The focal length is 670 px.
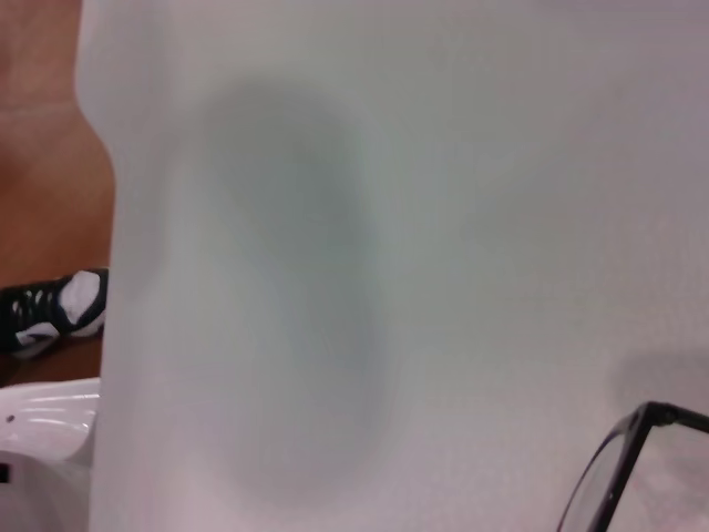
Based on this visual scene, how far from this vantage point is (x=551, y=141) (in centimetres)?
28.9

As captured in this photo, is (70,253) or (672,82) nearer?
(672,82)

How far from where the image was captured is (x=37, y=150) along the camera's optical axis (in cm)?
119.6

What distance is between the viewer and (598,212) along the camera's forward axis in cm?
28.0

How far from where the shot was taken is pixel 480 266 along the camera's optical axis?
0.280 meters

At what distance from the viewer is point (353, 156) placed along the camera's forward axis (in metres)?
0.298

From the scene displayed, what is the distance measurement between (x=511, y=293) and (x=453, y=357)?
3.6 centimetres

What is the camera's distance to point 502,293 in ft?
0.905

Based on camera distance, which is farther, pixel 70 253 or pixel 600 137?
pixel 70 253

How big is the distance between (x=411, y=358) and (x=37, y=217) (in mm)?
1066

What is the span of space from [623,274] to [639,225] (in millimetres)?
22

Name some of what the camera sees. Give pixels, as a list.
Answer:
- glasses [663,412]
- black-and-white shoe [57,310]

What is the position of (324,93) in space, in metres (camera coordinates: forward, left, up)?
(0.310, 0.018, 0.080)

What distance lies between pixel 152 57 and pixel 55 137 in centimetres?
98.5

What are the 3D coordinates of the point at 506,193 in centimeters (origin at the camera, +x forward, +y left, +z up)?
(28.6, -6.2, 3.2)

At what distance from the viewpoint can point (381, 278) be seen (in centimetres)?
28.2

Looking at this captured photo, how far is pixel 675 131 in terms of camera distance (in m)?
0.286
